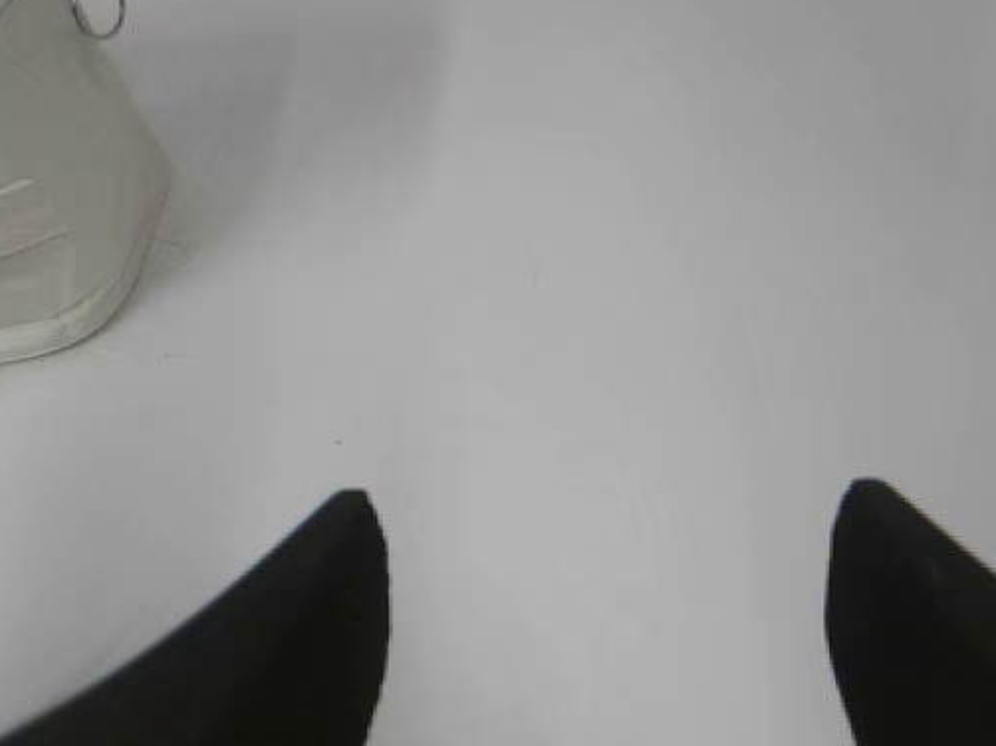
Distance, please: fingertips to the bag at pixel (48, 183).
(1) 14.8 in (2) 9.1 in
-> 1
